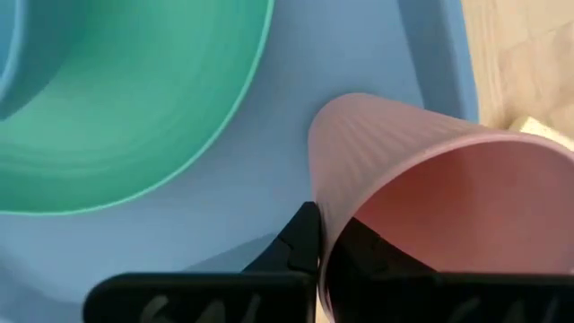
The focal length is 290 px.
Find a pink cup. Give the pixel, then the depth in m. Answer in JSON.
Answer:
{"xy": [421, 197], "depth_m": 0.131}

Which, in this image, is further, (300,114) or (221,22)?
(300,114)

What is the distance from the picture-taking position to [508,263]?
0.312 ft

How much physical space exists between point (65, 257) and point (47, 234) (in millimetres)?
22

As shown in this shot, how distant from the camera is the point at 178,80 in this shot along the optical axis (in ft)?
0.552

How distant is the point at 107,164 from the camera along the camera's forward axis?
0.181 metres

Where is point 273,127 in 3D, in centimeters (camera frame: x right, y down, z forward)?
(-1.0, -2.2, 18.4)

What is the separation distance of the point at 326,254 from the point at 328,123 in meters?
0.081

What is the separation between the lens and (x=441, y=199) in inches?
4.90

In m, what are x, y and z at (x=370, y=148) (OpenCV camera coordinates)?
(0.024, -0.004, 0.083)

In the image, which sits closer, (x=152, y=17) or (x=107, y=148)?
(x=152, y=17)

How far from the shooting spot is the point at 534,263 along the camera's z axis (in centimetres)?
9.0

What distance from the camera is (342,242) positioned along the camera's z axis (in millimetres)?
73

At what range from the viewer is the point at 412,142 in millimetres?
72

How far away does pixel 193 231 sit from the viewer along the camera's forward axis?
0.215m

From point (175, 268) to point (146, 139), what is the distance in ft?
0.362

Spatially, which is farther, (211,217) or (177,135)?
(211,217)
